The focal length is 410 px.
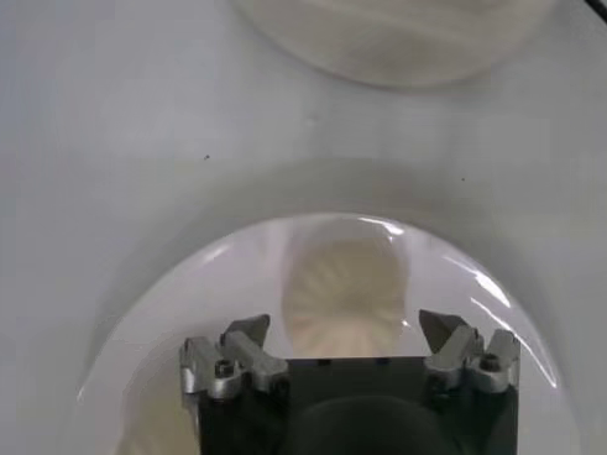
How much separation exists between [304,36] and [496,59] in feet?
0.504

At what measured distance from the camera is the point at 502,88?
0.318 m

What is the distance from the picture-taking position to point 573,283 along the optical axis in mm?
293

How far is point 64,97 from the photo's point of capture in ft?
1.013

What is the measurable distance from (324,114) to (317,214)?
85mm

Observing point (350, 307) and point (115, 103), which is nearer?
point (350, 307)

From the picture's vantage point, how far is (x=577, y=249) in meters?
0.297

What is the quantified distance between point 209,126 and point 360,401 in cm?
23.6

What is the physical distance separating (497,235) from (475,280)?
0.154 ft

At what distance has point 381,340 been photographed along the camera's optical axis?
0.274 m

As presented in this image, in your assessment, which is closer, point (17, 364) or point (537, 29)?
point (17, 364)

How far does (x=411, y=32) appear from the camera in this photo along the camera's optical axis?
31.2cm

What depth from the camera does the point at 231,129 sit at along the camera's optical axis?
0.308 meters

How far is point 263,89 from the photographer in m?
0.314

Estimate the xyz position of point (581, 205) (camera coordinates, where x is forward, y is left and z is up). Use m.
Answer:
(0.303, -0.218, 0.017)

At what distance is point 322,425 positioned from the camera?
0.397ft

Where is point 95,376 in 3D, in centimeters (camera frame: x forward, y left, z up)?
(25.4, 12.4, -8.9)

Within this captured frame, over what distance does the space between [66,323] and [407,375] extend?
0.777ft

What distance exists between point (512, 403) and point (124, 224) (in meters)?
0.261

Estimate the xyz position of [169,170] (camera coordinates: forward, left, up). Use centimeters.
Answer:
(30.2, 9.5, 4.1)
